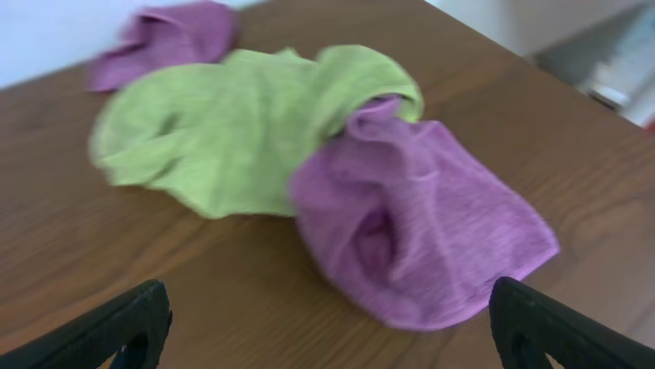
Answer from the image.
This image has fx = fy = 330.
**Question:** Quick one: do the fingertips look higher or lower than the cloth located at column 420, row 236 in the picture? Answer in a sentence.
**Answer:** The fingertips are lower in the picture.

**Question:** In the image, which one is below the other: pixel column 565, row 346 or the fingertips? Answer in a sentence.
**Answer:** In the image, pixel column 565, row 346 is below the fingertips.

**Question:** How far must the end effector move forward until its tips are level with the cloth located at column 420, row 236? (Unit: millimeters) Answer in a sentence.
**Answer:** Looking down the gripper's axis, the fingertips are behind the cloth located at column 420, row 236 by 145mm.

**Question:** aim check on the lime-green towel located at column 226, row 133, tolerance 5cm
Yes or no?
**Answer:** No

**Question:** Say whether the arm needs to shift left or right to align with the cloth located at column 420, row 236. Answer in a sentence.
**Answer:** To grasp the cloth located at column 420, row 236, the jaws have to slide right.

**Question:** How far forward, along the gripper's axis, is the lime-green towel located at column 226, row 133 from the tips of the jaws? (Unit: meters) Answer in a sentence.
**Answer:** In the gripper's forward direction, the gap from the tips to the lime-green towel located at column 226, row 133 measures 0.208m.

